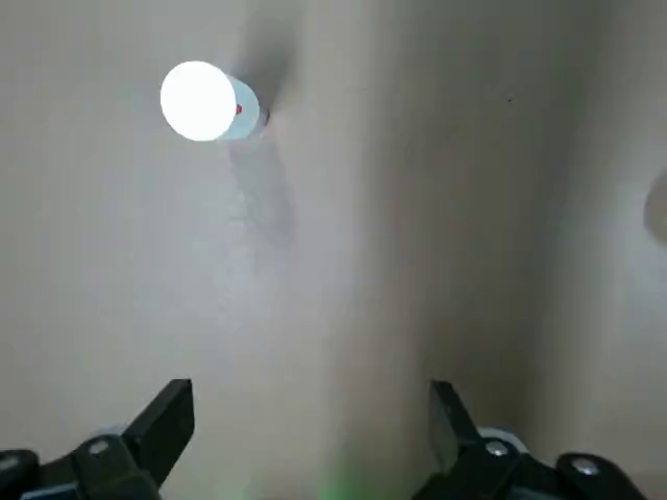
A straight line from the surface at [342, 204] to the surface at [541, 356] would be 36.9 centimetres long.
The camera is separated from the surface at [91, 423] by 60.3 centimetres.
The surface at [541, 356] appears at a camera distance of 58.8 centimetres.
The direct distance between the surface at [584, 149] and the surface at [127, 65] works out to 56.1 centimetres.
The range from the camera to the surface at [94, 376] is 58.1 centimetres.
